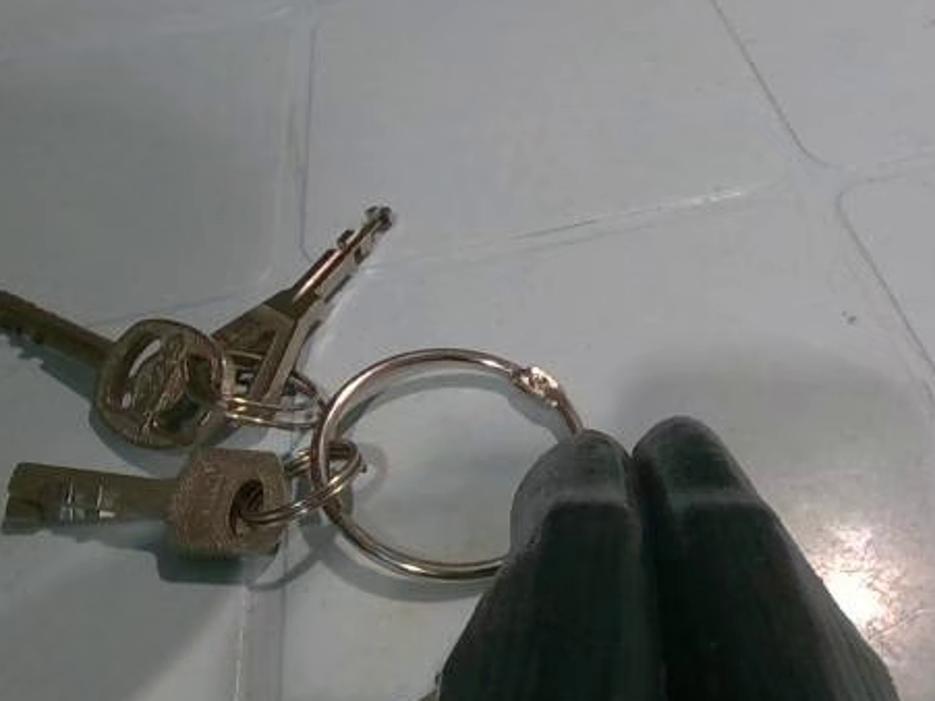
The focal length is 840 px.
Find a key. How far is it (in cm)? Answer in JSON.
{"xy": [200, 505], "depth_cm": 11.1}
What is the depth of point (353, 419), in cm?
12.5
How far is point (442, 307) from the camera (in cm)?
14.2
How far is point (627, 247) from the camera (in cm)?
15.3
